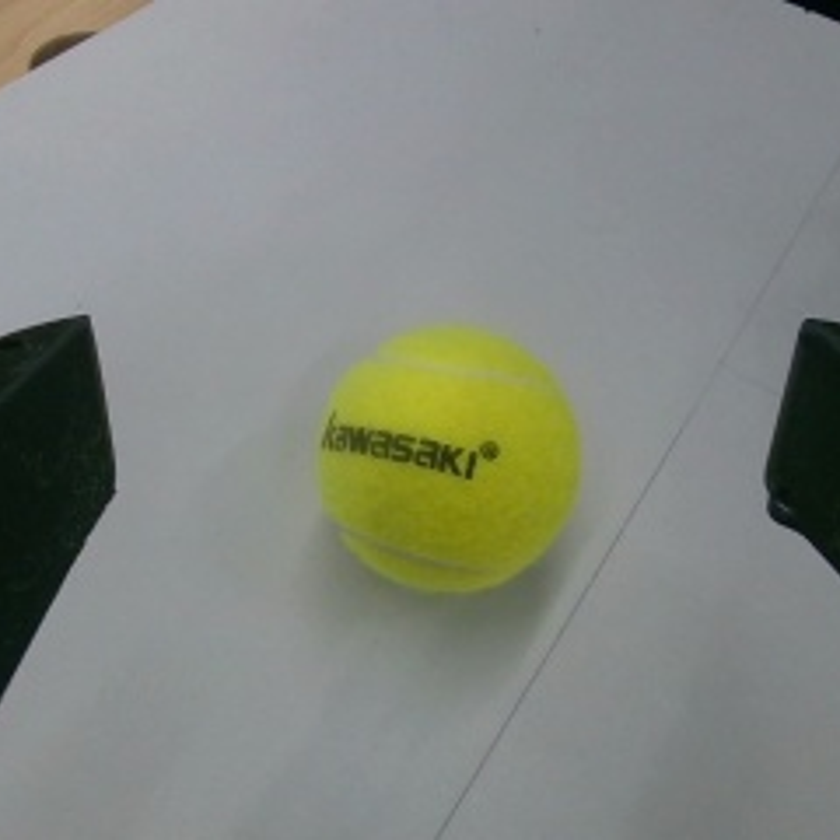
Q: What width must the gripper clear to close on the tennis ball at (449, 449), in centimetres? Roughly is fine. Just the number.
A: 6
